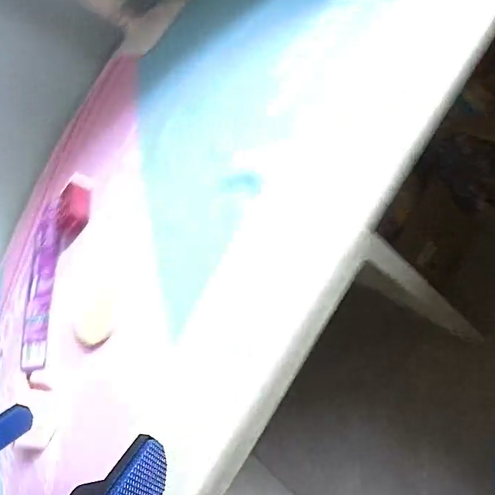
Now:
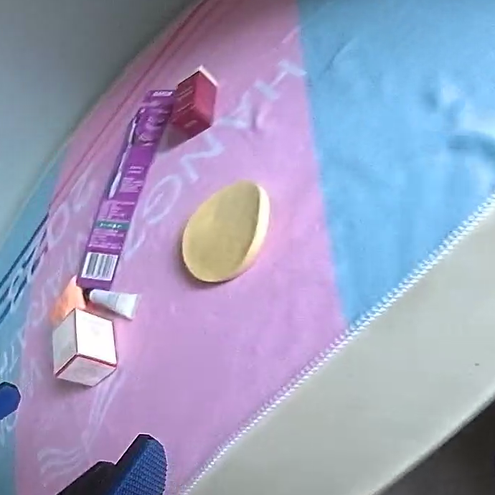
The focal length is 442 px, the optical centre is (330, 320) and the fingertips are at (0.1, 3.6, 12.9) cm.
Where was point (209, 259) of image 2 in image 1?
[91, 327]
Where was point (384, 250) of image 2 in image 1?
[188, 285]
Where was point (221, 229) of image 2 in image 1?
[95, 303]
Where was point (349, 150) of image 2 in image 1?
[167, 214]
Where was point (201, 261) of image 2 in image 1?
[87, 330]
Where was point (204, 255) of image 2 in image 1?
[88, 325]
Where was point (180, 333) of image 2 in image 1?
[86, 389]
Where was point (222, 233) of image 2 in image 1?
[96, 305]
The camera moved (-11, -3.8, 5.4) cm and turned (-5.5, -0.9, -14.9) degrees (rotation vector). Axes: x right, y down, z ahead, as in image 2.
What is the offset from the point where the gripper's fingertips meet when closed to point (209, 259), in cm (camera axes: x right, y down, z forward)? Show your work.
Match in image 1: (91, 327)
Lens distortion: too large to triangulate
Depth by eye ≈ 28.8 cm
Right of the camera ≈ -8.2 cm
Down from the camera ≈ -4.1 cm
From the fingertips = (right, down, depth) − fingertips = (-8.2, -4.1, 28.8) − (0.1, 3.6, 12.9) = (-8.3, -7.7, 15.9) cm
Would the fingertips close on that exact spot? no
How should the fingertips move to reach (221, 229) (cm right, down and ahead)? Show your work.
Match in image 1: (95, 303)
Lens distortion: too large to triangulate
Depth by eye ≈ 29.0 cm
Right of the camera ≈ -7.5 cm
Down from the camera ≈ -6.1 cm
From the fingertips = (right, down, depth) − fingertips = (-7.5, -6.1, 29.0) − (0.1, 3.6, 12.9) = (-7.6, -9.7, 16.1) cm
Would the fingertips close on that exact spot? no
